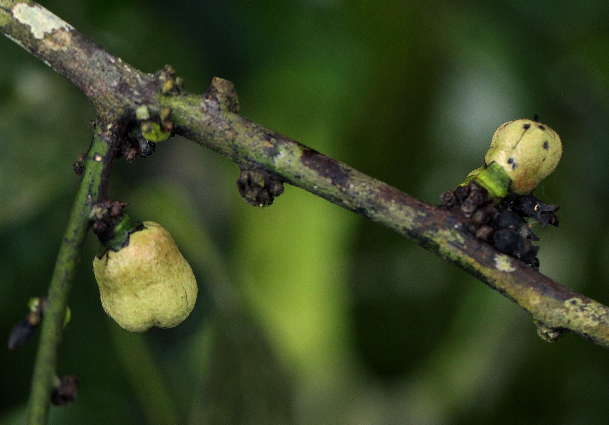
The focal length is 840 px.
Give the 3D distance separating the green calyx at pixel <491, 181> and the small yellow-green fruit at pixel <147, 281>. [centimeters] Roughly 4.4 cm
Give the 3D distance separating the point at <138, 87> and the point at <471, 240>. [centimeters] Roughly 4.5 cm
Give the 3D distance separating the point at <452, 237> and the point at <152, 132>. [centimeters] Roughly 3.8 cm
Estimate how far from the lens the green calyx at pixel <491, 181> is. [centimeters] Roughly 10.6 cm
